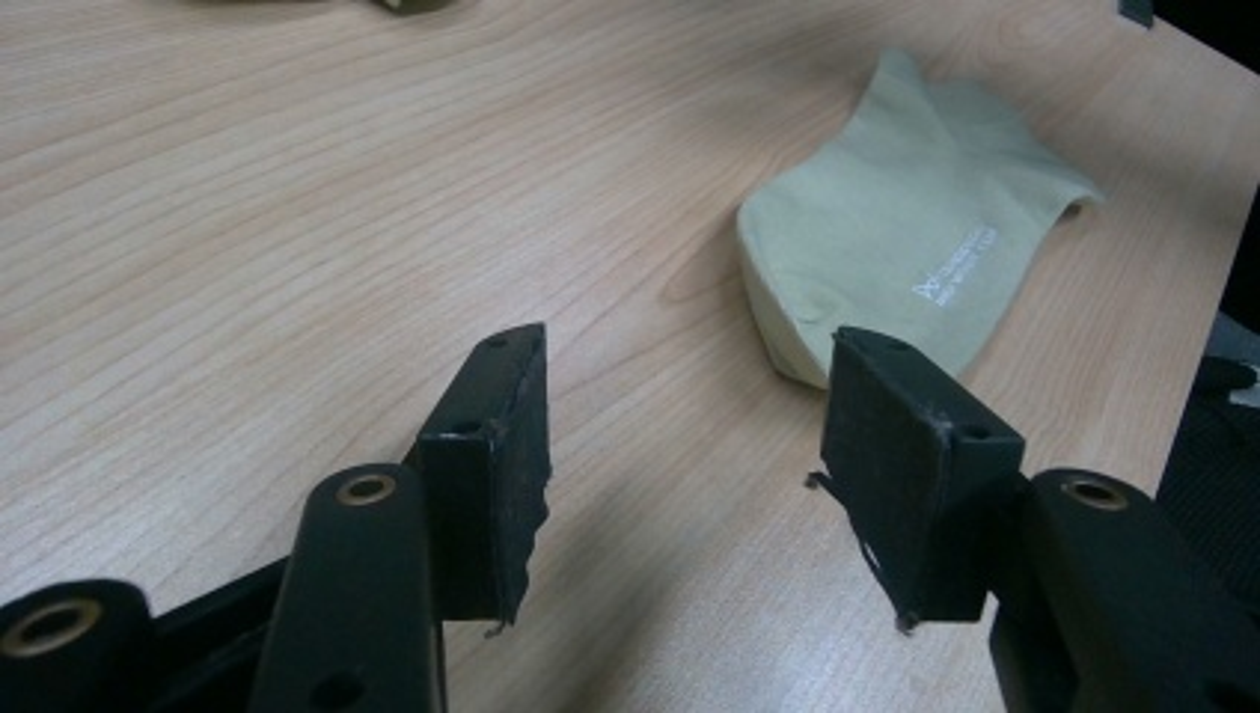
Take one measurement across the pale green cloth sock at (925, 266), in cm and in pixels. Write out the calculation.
Real size ≈ 7.8 cm
Edge pixels: (810, 159), (990, 327)
Apparent size = √((990 - 810)² + (327 - 159)²) = 246 px
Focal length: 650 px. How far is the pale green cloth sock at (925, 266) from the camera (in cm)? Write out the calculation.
Depth = focal length · real size / apparent size = 650 · 7.8 / 246 = 20.6 cm
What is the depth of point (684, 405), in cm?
15.0
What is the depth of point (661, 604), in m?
0.123
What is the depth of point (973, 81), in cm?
26.7
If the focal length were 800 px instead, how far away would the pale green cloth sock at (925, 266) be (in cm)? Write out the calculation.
Depth = focal length · real size / apparent size = 800 · 7.8 / 246 = 25.4 cm
